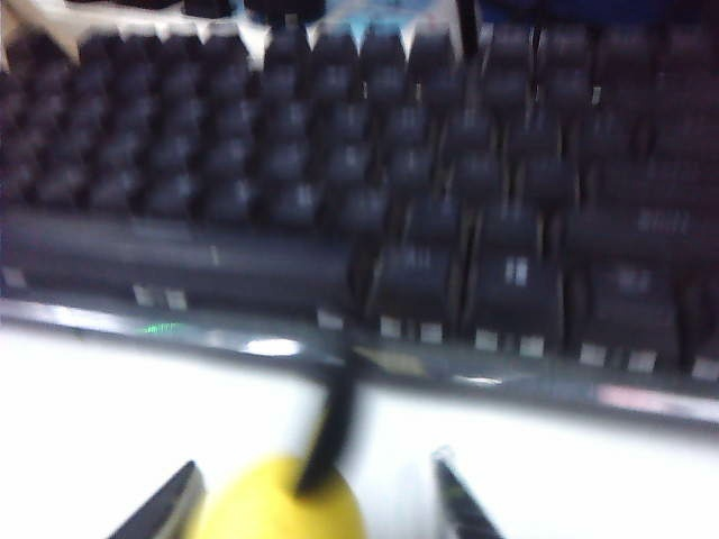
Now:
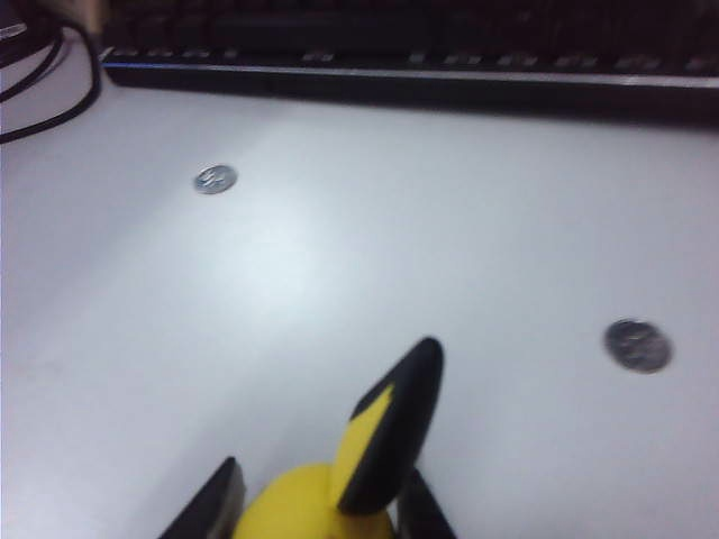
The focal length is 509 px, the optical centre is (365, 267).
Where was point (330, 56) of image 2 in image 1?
[181, 300]
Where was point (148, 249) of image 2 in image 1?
out of view
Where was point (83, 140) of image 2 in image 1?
out of view
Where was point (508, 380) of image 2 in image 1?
out of view
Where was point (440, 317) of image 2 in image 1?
out of view
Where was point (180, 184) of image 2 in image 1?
out of view
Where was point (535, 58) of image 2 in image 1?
[544, 339]
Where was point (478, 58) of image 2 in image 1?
[440, 328]
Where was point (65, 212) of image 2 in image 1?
out of view
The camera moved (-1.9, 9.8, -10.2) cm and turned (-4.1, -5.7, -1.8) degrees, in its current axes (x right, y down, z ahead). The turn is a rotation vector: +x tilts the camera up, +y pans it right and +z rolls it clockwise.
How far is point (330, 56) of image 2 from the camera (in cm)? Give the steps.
In image 1: (181, 300)
Lens distortion: small
Corrected for the turn = (181, 300) rotated by (4.1, 5.7, 1.8) degrees = (236, 258)
Parallax in y = 258 - 56 = 202 px
Pixels from centre = 258 - 267 = -9 px
Depth = (focal length * move down - pixels from centre * move ahead) / parallax = (509 * 9.8 - (-9) * (-10.2)) / 202 = (4988.2 - 91.8) / 202 = 4896.4 / 202 = 24.2 cm
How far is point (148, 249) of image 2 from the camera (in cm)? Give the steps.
In image 1: out of view, so can't triangulate
Depth ≈ 20.5 cm
